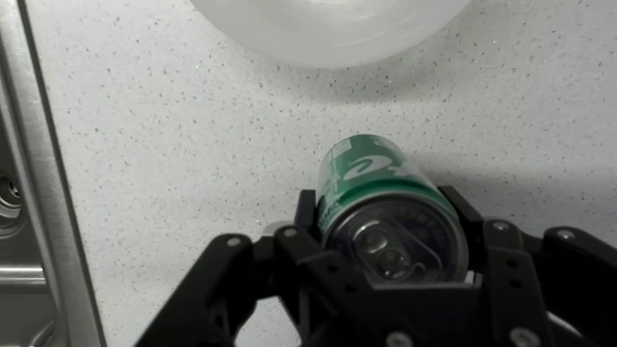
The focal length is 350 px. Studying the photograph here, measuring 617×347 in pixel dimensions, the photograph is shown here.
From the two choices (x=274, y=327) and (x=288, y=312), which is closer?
(x=288, y=312)

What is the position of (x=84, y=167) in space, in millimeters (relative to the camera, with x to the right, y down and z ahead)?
(-203, -6, 317)

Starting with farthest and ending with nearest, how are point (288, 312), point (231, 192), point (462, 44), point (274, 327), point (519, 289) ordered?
point (274, 327) → point (231, 192) → point (462, 44) → point (288, 312) → point (519, 289)

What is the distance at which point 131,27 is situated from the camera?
28.1 cm

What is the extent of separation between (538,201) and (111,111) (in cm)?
37.3

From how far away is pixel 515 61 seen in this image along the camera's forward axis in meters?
0.276

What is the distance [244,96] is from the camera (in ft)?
0.959

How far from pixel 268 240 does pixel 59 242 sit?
30.4cm

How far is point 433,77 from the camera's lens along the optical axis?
0.281 m

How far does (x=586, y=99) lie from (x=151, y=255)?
401 millimetres

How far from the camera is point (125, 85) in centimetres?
29.4

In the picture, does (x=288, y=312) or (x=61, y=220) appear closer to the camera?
(x=288, y=312)

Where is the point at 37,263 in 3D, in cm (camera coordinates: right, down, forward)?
(-36.7, 12.0, 47.5)

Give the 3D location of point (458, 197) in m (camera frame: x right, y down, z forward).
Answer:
(0.063, 0.010, 0.152)

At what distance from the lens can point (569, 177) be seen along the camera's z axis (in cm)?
29.8

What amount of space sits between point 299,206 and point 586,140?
27.4 cm

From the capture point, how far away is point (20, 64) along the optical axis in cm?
28.8

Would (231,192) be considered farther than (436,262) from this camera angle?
Yes

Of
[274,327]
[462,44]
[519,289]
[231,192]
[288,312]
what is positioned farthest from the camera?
[274,327]

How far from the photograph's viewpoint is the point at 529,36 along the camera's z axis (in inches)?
10.68

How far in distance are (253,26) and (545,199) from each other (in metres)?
0.276

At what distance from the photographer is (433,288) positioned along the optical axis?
9.8cm

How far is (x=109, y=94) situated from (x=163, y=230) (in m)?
0.128
